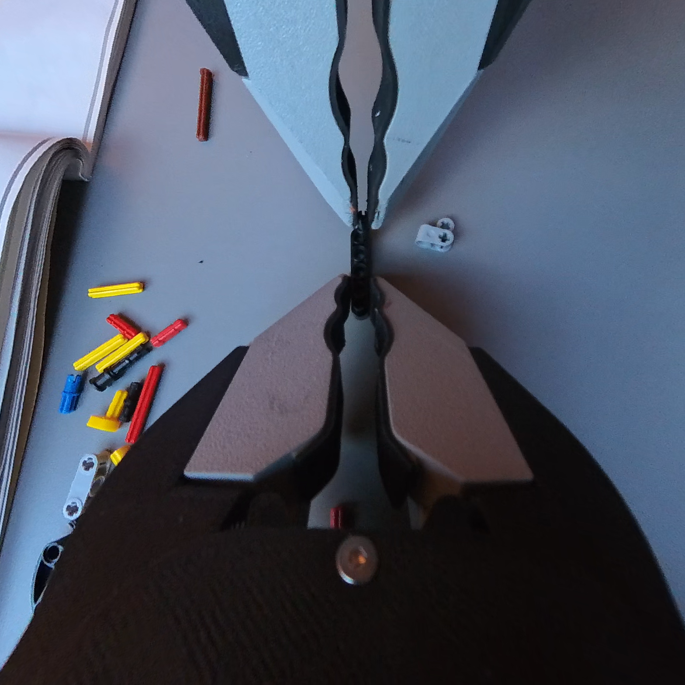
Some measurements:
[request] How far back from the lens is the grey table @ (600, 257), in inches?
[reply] 5.6 in.
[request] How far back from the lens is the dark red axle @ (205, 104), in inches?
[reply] 6.7 in.
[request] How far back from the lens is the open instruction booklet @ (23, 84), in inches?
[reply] 7.2 in.
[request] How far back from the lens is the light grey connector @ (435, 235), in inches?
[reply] 5.7 in.
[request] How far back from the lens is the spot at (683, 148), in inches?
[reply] 5.7 in.
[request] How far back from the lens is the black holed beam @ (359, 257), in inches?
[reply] 5.9 in.
